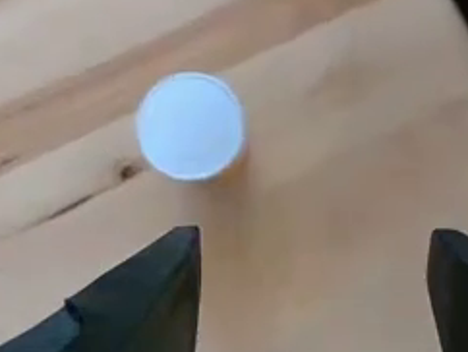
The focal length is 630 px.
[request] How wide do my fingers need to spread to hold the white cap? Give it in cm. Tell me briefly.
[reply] roughly 2.6 centimetres
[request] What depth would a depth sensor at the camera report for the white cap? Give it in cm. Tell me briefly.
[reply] Looks like 15.1 centimetres.
